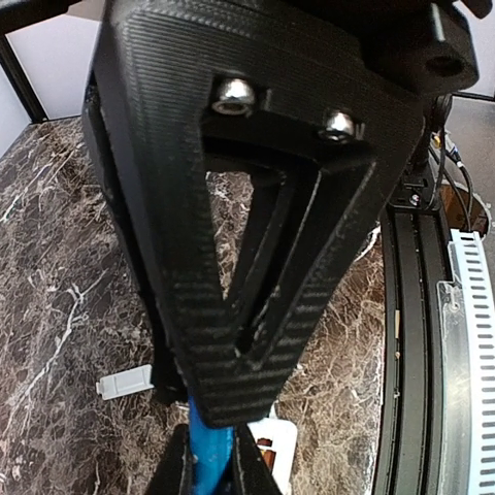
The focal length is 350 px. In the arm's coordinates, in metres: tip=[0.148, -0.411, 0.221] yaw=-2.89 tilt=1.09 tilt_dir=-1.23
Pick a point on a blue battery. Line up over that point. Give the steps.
Blue battery: at (210, 454)
Spot straight below the gripper: (212, 436)
Error right in the image ≈ 0.003 m
Error up in the image ≈ -0.008 m
Image right, in the arm's axes = (cos(yaw), sin(yaw)) = (cos(-2.89), sin(-2.89)) = (-0.969, -0.249)
Image up, in the arm's axes = (-sin(yaw), cos(yaw)) = (0.249, -0.969)
Move = error right * image right + error up * image up = 0.003 * (-0.969, -0.249) + (-0.008) * (0.249, -0.969) = (-0.005, 0.007) m
Target = tip + move = (0.148, -0.411) + (-0.005, 0.007) = (0.143, -0.404) m
Length of the move = sqrt((-0.005)^2 + 0.007^2) = 0.009 m
Already lined up (within 0.02 m)? 0.009 < 0.02, so yes
